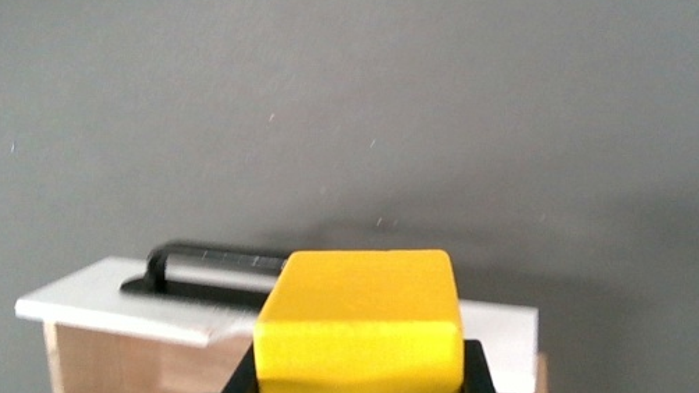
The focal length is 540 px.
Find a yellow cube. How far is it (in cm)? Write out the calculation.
Location: (359, 371)
Opposite edges: (256, 374), (462, 374)
Apparent size = 462 − 256 = 206 px
Actual size ≈ 4.9 cm
Distance = focal length × actual size / apparent size = 540 × 4.9 / 206 = 12.8 cm
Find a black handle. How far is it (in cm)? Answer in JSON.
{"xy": [220, 262], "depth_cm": 35.8}
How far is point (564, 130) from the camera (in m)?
0.41
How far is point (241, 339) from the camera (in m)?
0.37
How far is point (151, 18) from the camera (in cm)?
46.4
